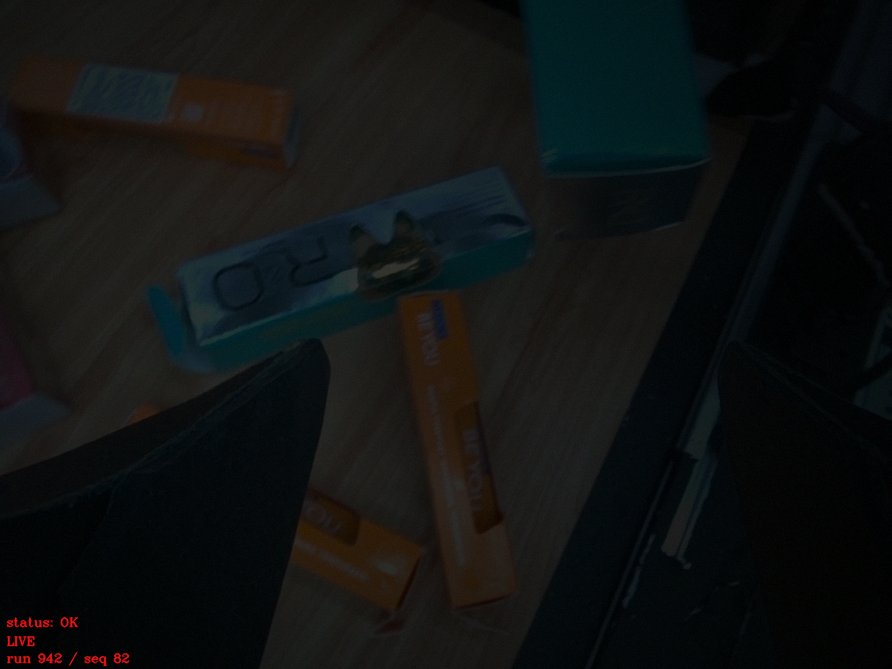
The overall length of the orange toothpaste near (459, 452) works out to 15.7 cm.
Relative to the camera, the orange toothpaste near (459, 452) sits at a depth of 36.4 cm.
